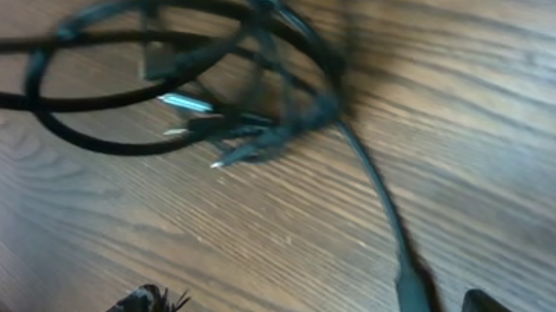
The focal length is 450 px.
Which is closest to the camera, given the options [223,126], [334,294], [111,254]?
[334,294]

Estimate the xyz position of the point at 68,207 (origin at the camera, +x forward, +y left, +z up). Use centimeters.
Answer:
(37.7, 16.6, -4.1)

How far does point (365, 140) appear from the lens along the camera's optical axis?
20.2cm

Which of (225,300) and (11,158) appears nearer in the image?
(225,300)

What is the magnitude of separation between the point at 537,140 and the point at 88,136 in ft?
0.998

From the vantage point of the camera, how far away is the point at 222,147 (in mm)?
260

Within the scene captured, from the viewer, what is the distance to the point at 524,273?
0.536 ft

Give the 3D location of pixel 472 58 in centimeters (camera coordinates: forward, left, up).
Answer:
(16.9, -7.6, 3.8)

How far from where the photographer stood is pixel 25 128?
1.350 feet

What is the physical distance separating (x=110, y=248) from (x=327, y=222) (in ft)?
0.643

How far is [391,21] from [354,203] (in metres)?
0.083

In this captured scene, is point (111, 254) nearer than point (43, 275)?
Yes

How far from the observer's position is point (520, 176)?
0.161 meters

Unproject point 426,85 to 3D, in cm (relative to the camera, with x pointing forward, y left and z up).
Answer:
(18.1, -6.2, 2.9)

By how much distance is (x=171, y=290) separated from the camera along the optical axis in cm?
30.2

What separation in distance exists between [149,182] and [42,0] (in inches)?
7.44

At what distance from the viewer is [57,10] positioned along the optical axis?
0.361 metres

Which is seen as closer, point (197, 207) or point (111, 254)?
point (197, 207)

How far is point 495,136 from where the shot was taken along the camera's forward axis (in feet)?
0.544

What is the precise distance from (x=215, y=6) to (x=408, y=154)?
0.453 ft

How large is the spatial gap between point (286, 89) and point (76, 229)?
0.236 metres

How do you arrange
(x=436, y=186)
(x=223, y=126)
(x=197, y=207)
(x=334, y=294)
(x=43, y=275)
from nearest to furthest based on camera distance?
1. (x=436, y=186)
2. (x=334, y=294)
3. (x=223, y=126)
4. (x=197, y=207)
5. (x=43, y=275)

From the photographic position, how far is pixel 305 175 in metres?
0.225
